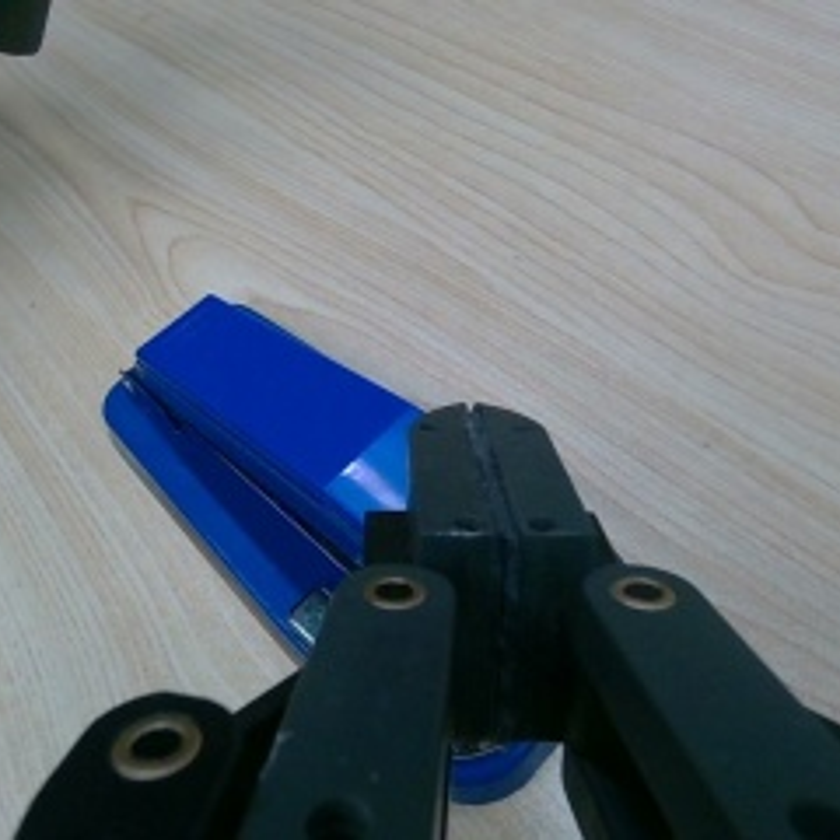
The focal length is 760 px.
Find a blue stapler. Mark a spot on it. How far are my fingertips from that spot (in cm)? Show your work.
Where the fingertips would meet: at (464, 463), depth ≈ 11.2 cm
Blue stapler: at (264, 435), depth ≈ 16.0 cm
Ahead = object depth − fingertip depth = 16.0 − 11.2 = 4.8 cm
Right of the fingertips ≈ -3.8 cm
Down from the fingertips ≈ -0.3 cm
Distance = √(ahead² + right² + down²) = √(4.8² + (-3.8)² + (-0.3)²) = 6.1 cm
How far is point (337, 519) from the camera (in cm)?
14.6
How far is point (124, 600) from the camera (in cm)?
17.1
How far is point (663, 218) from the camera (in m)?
0.216
